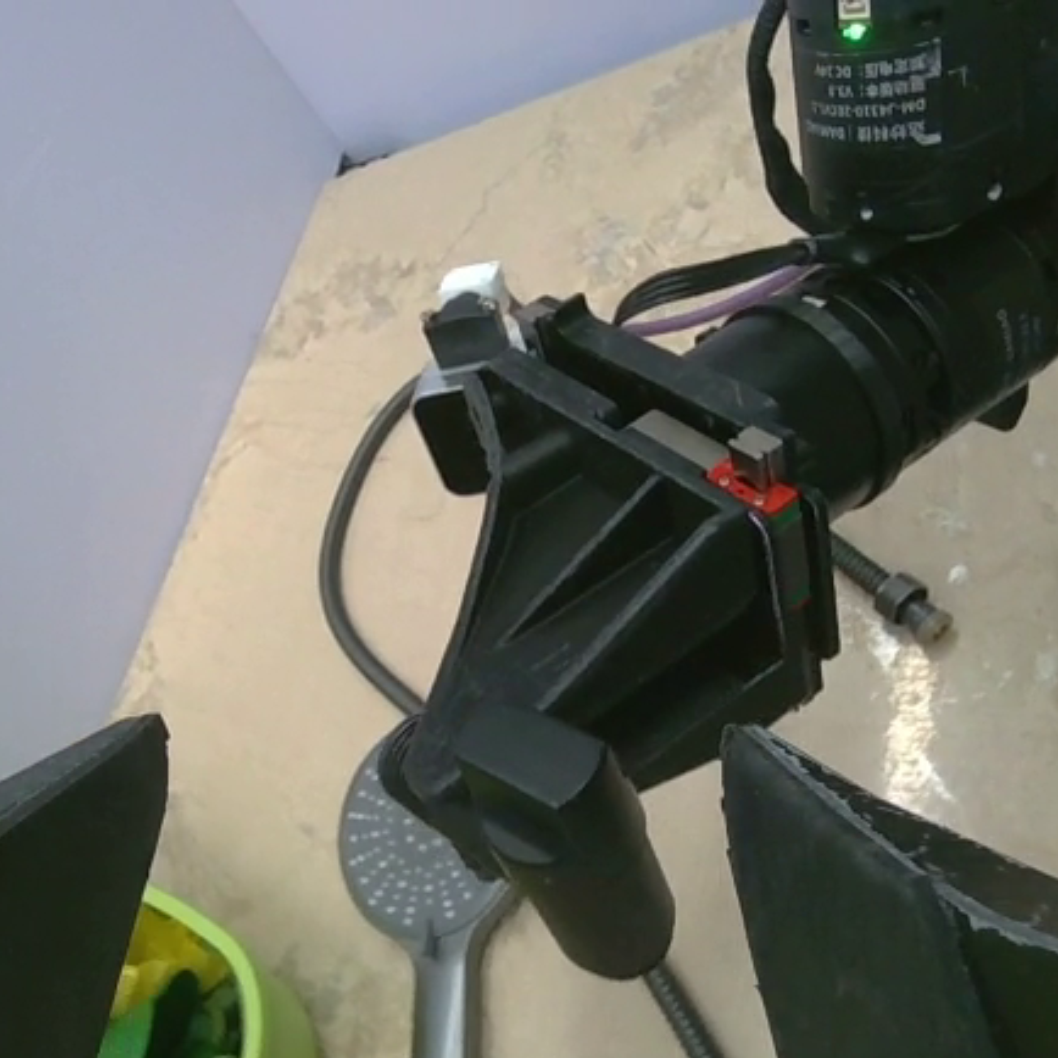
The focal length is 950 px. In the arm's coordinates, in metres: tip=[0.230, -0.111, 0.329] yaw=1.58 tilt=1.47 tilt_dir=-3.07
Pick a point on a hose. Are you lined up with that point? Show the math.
Hose: at (678, 1010)
Where the gripper would land if it went straight down: (460, 761)
Error right in the picture ≈ -0.086 m (measured parallel to the ground, though from here the point appears right of the landing spot)
Error up in the picture ≈ 0.020 m (measured parallel to the ground, though from here the point appears below the landing spot)
Picture right, in the arm's axes = (cos(yaw), sin(yaw)) = (cos(1.58), sin(1.58)) = (-0.009, 1.000)
Picture up, in the arm's axes = (-sin(yaw), cos(yaw)) = (-1.000, -0.009)
Move = error right × picture right + error up × picture up = -0.086 × (-0.009, 1.000) + 0.020 × (-1.000, -0.009) = (-0.019, -0.086) m
New position = tip + move = (0.230, -0.111) + (-0.019, -0.086) = (0.211, -0.197) m
Distance to move = √((-0.019)² + (-0.086)²) = 0.088 m
Lined up (within 0.02 m)? 0.088 ≥ 0.02, so no
